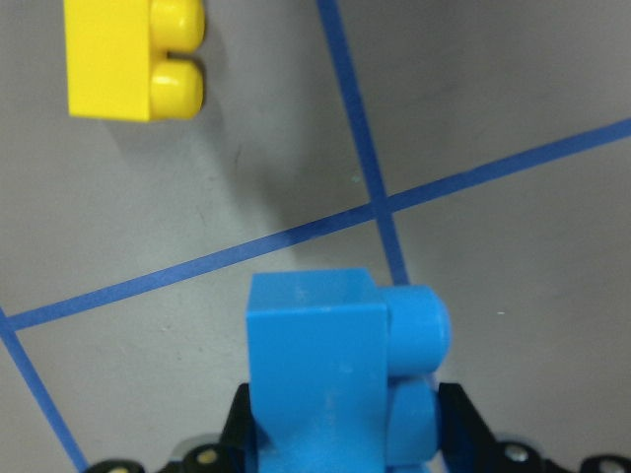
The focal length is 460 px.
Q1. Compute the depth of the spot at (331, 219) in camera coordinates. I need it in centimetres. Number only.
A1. 26.2

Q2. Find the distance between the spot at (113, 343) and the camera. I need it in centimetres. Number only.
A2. 28.2

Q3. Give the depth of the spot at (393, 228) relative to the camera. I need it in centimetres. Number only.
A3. 26.5

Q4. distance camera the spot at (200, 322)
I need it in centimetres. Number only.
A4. 27.9

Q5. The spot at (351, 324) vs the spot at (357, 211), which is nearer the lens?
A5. spot at (351, 324)

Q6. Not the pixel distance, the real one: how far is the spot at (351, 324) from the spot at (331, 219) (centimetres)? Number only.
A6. 13.8

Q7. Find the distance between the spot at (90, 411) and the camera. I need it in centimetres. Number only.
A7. 29.6

